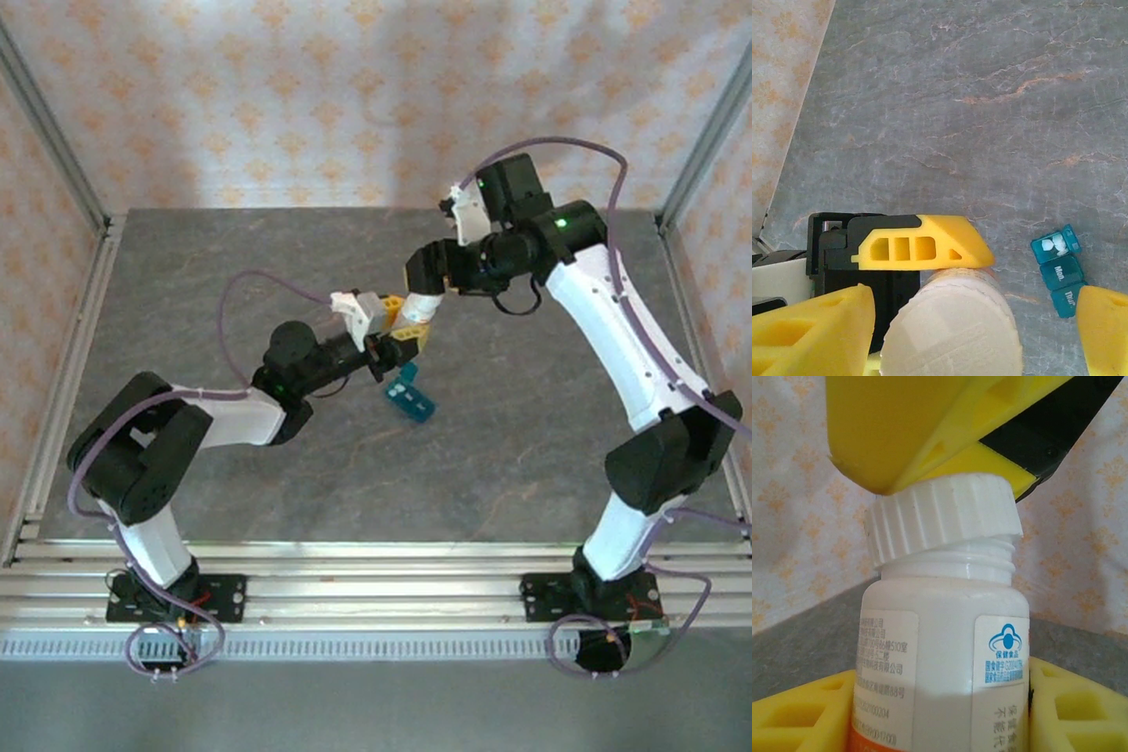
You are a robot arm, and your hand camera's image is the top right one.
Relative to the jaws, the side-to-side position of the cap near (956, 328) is 0.6 cm left.
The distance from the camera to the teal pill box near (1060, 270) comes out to 32.2 cm.
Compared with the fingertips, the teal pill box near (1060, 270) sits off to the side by 9.0 cm right.
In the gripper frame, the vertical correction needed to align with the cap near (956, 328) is 0.7 cm down.
